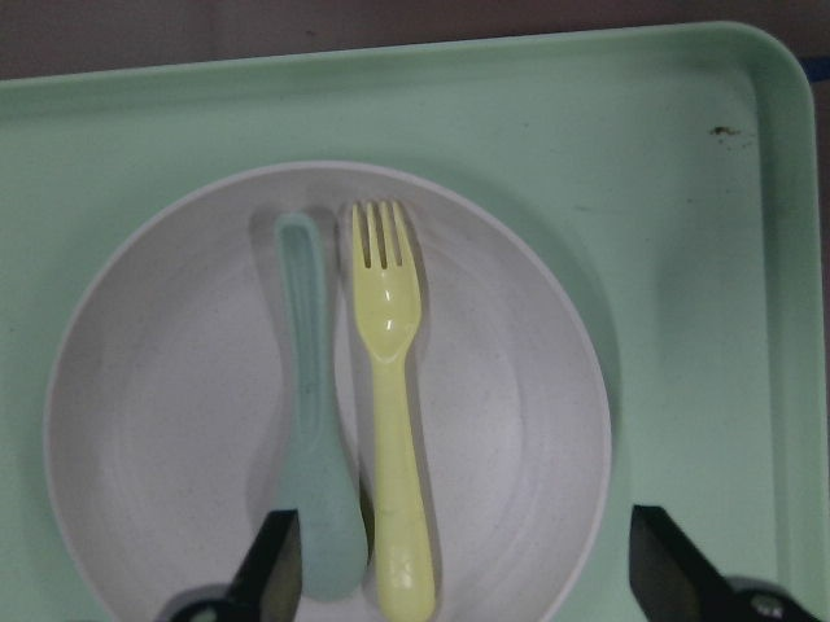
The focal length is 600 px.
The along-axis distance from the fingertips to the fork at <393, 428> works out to 6.6 centimetres.
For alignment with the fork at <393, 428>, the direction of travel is left.
